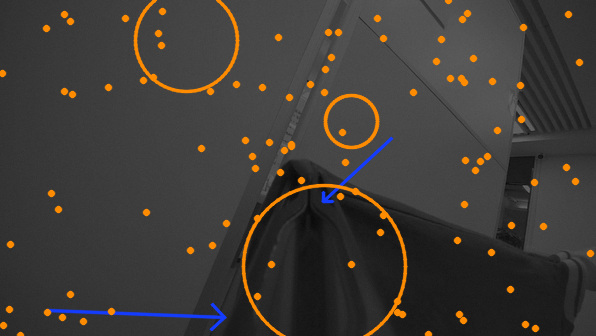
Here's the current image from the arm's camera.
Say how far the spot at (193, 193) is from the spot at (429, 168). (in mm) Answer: 638 mm
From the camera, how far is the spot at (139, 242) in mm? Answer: 332 mm
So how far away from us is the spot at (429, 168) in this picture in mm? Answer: 670 mm
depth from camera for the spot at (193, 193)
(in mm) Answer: 369 mm
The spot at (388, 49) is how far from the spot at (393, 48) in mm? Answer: 17 mm
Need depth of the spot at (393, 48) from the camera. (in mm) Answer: 599 mm
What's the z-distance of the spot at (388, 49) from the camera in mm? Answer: 593 mm
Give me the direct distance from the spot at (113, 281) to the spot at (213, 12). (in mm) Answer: 460 mm
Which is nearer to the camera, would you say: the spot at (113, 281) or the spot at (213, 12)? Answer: The spot at (113, 281)
